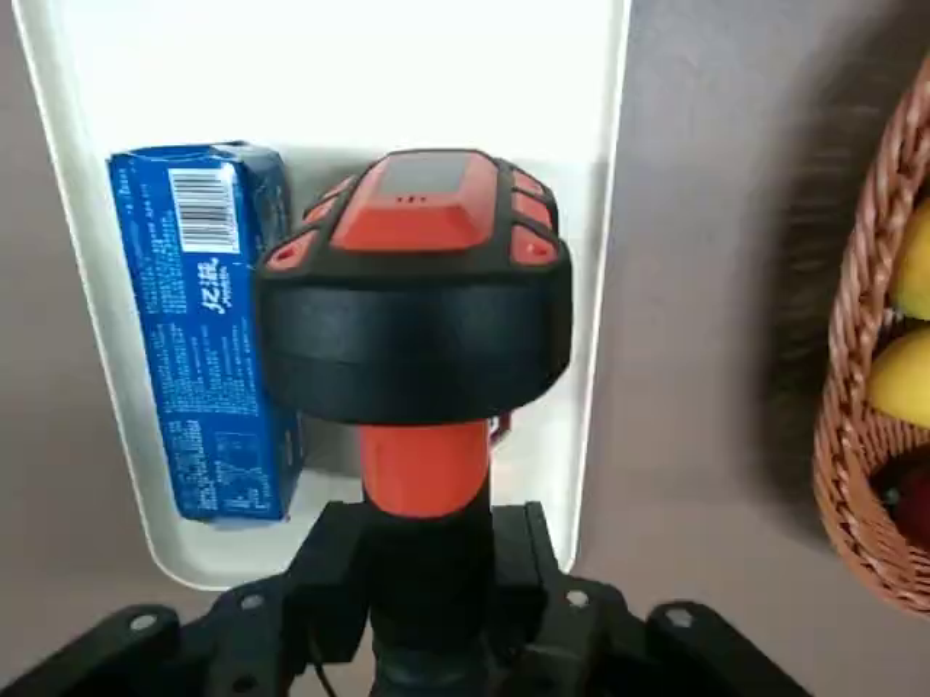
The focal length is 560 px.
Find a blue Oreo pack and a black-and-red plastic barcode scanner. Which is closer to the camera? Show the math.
Blue Oreo pack: at (201, 209), depth ≈ 22.4 cm
Black-and-red plastic barcode scanner: at (414, 305), depth ≈ 8.2 cm
Depths: 8.2 < 22.4
Closer: black-and-red plastic barcode scanner
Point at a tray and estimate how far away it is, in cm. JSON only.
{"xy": [330, 83], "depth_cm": 25.7}
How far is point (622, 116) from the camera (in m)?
0.262
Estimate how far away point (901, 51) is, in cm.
25.1
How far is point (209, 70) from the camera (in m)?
0.256
